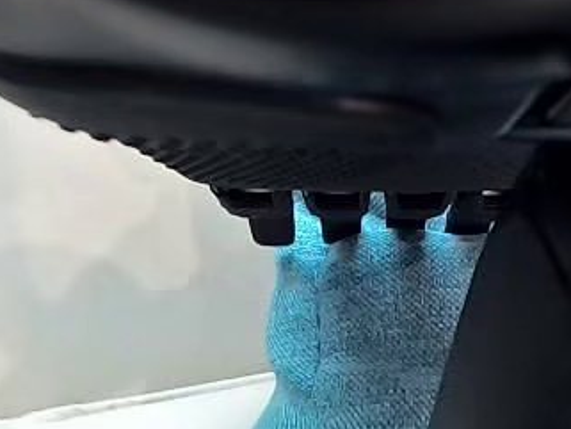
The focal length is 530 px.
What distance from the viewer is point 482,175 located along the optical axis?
0.07m

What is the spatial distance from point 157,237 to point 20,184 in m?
0.04

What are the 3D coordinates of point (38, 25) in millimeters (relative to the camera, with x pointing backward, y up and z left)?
(-54, 16, 21)

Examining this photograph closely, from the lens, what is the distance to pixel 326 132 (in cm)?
5.9

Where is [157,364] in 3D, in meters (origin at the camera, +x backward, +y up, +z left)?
(-0.207, -0.057, 0.048)

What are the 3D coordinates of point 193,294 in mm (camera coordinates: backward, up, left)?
(-213, -32, 35)

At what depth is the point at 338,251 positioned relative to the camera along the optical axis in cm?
15.0

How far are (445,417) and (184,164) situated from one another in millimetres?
49

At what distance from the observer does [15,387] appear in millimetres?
191

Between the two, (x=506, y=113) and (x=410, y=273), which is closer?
(x=506, y=113)

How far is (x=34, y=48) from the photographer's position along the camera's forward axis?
56 mm

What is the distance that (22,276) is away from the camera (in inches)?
7.60

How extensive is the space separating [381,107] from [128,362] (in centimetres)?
17.6

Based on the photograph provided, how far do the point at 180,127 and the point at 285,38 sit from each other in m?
0.02

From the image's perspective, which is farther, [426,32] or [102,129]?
[102,129]

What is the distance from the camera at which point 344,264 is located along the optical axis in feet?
0.48

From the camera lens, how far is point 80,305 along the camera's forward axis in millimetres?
198

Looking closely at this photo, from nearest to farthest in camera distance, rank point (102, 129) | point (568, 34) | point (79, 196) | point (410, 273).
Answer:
point (568, 34)
point (102, 129)
point (410, 273)
point (79, 196)

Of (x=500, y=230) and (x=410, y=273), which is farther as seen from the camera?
(x=410, y=273)

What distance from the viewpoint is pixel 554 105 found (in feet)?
0.17

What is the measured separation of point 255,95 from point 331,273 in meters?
0.10

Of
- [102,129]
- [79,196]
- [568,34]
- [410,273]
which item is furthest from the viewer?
[79,196]

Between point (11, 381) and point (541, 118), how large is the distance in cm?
19.4
